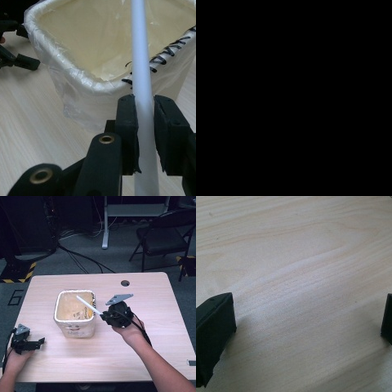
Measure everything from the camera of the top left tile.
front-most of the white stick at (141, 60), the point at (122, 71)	The white stick at (141, 60)
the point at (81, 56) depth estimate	30 cm
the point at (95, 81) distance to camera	15 cm
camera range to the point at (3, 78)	38 cm
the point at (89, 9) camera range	26 cm
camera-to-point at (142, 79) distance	11 cm
